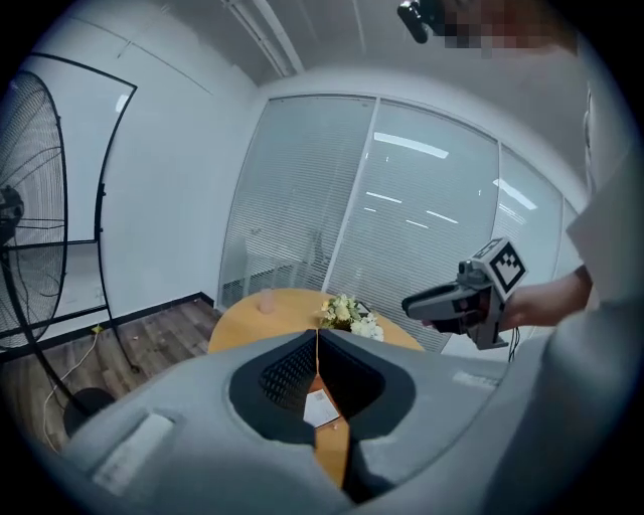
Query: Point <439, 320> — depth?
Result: about 0.20 m
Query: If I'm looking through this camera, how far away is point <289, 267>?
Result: about 1.27 m
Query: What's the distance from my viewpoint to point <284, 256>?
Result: about 1.28 m
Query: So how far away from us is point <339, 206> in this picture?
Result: about 1.11 m
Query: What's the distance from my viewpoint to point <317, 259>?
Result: about 1.19 m
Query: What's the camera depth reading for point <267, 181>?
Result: about 1.27 m
